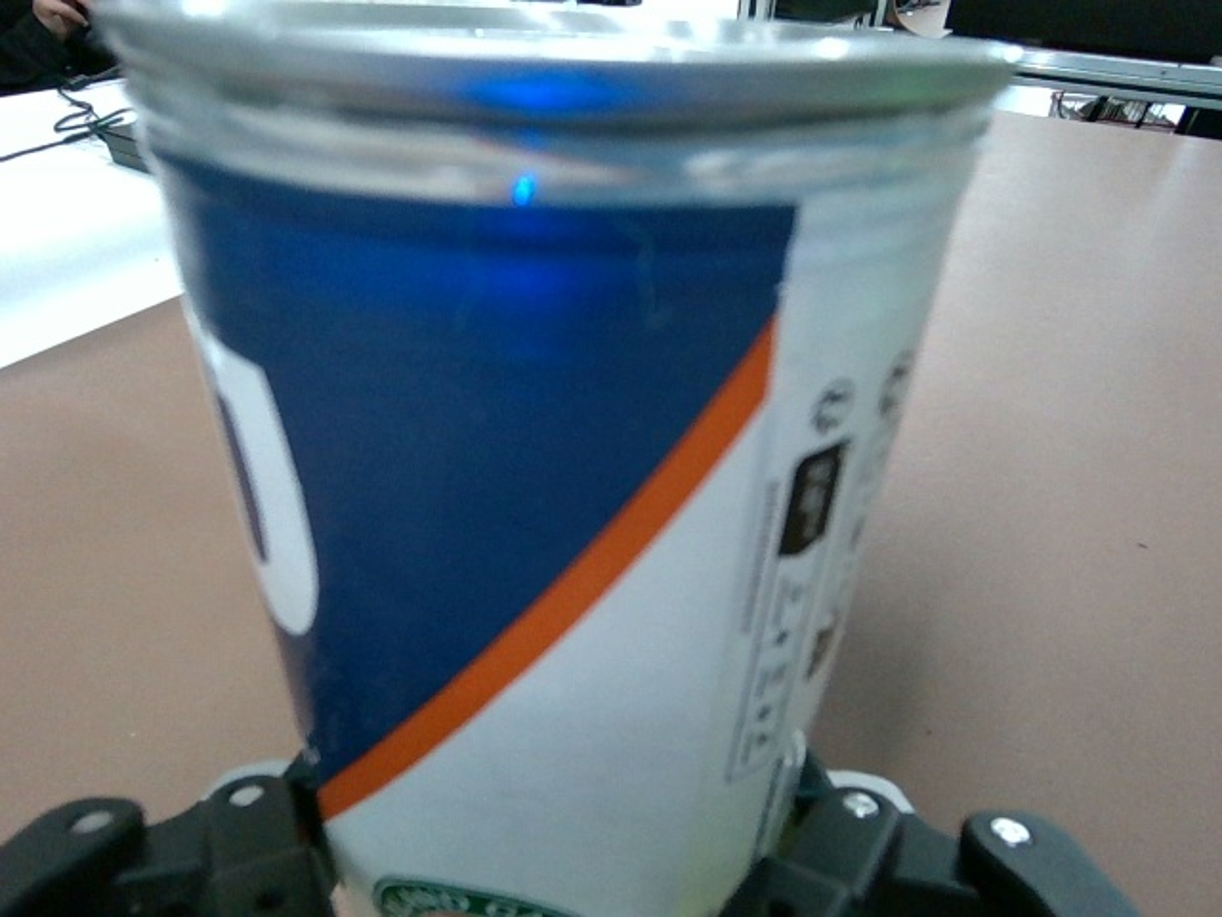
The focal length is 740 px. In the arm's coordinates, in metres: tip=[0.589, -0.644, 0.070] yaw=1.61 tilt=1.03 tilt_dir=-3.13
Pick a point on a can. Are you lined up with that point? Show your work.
Can: pixel (562, 287)
Where the gripper would land if it went straight down: (572, 885)
Gap right in the image ≈ 0.002 m
Gap up in the image ≈ -0.037 m (measured in the arm's xy plane; from this camera angle, the point appears above the landing spot)
Image right, in the arm's axes = (cos(yaw), sin(yaw)) = (cos(1.61), sin(1.61)) = (-0.039, 0.999)
Image up, in the arm's axes = (-sin(yaw), cos(yaw)) = (-0.999, -0.039)
Move = gap right × image right + gap up × image up = 0.002 × (-0.039, 0.999) + (-0.037) × (-0.999, -0.039) = (0.037, 0.003) m
New position = tip + move = (0.589, -0.644) + (0.037, 0.003) = (0.626, -0.641) m
Length of the move = √(0.037² + 0.003²) = 0.037 m
Lined up (within 0.02 m)? 0.037 ≥ 0.02, so no
